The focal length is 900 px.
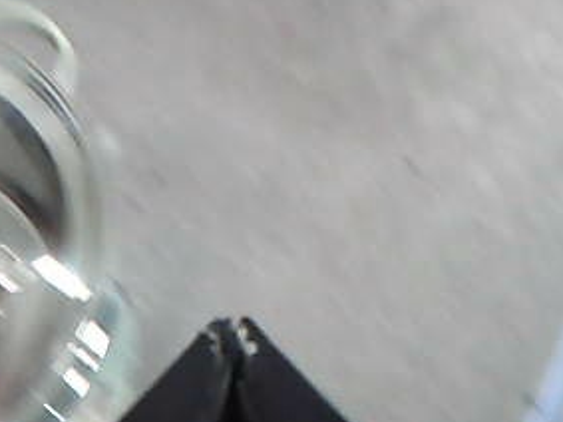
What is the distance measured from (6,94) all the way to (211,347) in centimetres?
33.0

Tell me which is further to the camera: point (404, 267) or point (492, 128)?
point (492, 128)

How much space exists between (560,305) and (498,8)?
24.8 cm

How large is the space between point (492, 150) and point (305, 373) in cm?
20.9

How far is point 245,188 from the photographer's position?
562 mm

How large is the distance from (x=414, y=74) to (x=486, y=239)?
13.7 cm

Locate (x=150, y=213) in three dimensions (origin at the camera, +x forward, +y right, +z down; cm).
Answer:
(54.1, -7.9, 0.2)

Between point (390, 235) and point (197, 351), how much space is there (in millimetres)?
445

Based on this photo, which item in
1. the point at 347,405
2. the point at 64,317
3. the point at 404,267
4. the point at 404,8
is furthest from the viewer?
the point at 404,8

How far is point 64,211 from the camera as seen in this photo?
1.305 feet

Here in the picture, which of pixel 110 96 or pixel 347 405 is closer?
pixel 347 405

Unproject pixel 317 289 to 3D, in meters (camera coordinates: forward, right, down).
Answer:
(0.530, 0.021, 0.046)

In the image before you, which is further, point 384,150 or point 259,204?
point 384,150

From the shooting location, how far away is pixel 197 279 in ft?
1.712

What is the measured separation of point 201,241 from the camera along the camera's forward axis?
53.6 centimetres

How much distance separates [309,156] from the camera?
58.3 centimetres

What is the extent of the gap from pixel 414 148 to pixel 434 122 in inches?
1.14

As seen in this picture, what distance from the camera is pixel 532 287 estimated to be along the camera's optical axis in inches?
21.64

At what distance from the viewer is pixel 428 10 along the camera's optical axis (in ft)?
2.209

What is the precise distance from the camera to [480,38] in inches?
26.12

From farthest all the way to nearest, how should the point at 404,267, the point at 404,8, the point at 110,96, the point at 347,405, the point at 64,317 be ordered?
the point at 404,8 → the point at 110,96 → the point at 404,267 → the point at 347,405 → the point at 64,317

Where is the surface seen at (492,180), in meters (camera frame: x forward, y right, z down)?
(0.592, 0.136, -0.020)

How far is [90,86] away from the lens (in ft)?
1.937
